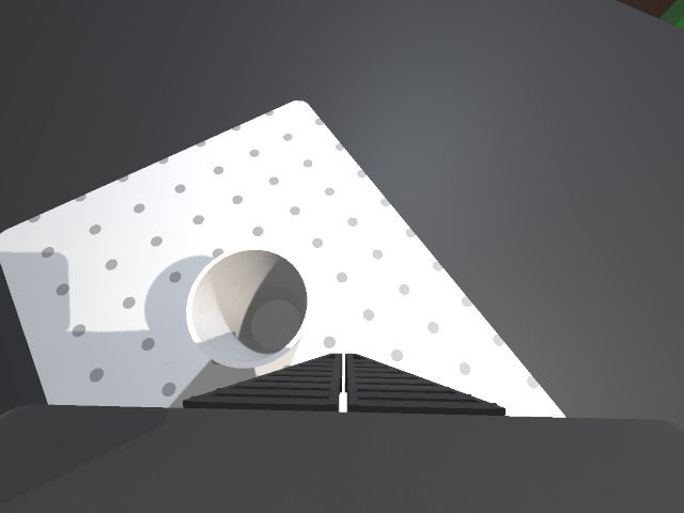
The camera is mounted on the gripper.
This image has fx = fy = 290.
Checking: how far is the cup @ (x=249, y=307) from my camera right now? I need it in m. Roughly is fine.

0.24

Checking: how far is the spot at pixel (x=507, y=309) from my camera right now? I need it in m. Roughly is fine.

0.28

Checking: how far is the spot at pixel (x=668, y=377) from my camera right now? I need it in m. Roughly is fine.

0.26

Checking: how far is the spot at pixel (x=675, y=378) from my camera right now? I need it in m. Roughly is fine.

0.26

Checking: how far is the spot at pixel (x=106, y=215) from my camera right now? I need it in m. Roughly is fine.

0.29

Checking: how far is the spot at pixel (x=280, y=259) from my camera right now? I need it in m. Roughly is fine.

0.18

